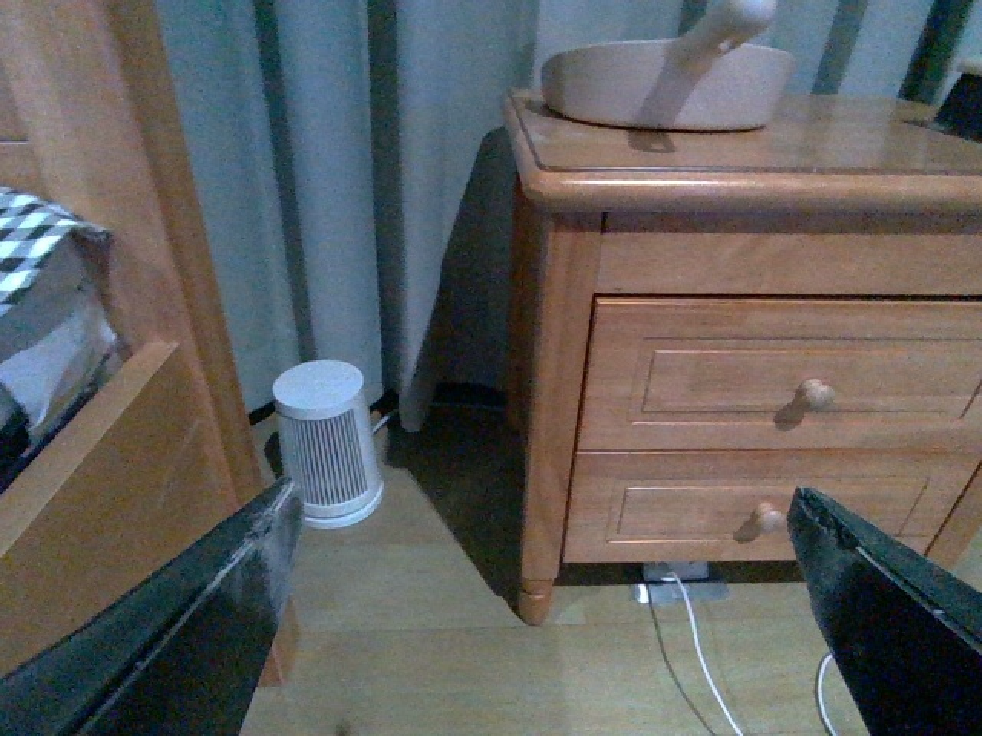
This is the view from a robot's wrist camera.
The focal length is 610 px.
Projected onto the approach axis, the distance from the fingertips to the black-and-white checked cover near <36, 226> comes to 9.6 inches.
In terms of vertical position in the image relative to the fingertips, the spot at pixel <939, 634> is further down.
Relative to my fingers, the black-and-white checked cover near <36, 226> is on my left.
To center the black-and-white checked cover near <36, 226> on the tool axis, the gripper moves 9.9 inches to the left and 0.9 inches down.
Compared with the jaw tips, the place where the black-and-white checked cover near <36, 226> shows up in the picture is higher.
